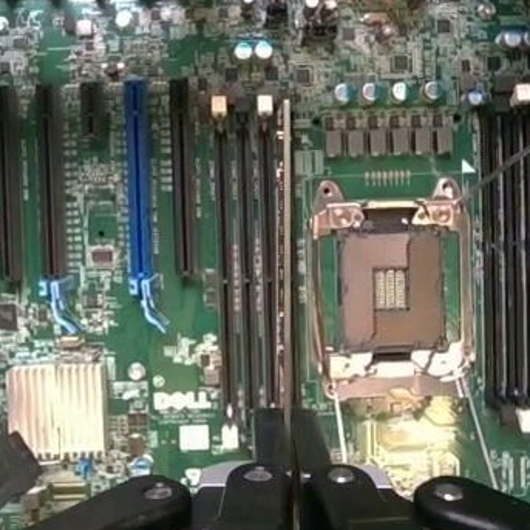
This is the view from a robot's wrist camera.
the finned silver heat sink at pixel [54, 410] grasp width (mm): 44
